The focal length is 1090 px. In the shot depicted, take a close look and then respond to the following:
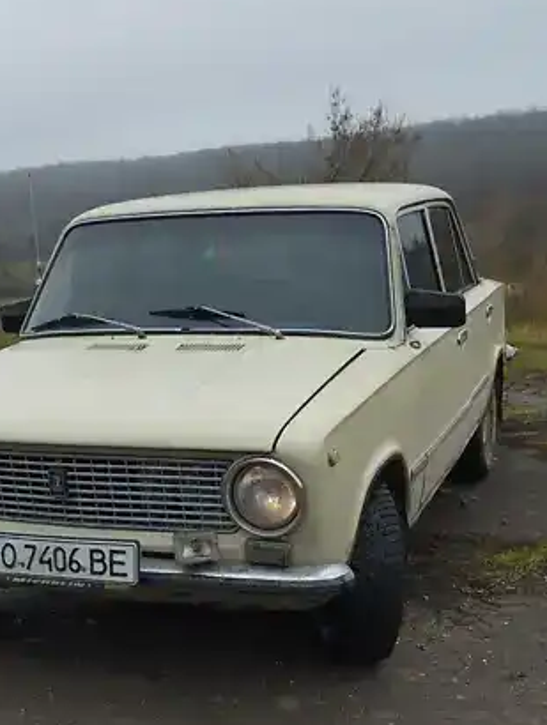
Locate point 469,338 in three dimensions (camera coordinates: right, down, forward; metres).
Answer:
(1.04, -0.12, 5.95)

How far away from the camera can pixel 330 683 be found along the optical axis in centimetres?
381

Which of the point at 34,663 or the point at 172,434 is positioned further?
the point at 34,663

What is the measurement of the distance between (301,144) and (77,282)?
56.9 feet

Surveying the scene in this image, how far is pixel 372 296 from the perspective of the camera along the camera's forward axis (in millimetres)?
4496

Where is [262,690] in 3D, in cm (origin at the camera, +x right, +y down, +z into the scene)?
(-4, 115, 375)

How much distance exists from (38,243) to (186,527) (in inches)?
149

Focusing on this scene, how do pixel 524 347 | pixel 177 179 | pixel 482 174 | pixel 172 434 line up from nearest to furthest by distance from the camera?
pixel 172 434
pixel 524 347
pixel 177 179
pixel 482 174

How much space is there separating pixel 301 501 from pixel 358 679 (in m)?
0.91

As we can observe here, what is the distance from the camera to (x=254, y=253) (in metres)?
4.68

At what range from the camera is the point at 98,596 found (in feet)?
11.7

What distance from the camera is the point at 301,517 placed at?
334 centimetres

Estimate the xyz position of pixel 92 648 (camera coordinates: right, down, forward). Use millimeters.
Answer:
(-700, 1111, 4138)

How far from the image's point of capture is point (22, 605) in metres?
4.67

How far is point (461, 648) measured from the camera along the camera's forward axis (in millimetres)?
4189

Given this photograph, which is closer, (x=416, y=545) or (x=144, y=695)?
(x=144, y=695)

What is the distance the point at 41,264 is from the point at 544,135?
101 ft

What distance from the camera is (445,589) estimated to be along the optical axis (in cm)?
487

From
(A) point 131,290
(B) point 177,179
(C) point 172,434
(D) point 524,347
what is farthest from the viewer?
(B) point 177,179

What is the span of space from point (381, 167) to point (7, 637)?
17513 mm

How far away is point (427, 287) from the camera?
5190 millimetres

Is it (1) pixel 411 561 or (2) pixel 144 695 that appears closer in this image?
(2) pixel 144 695

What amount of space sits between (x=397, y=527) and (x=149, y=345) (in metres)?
1.25
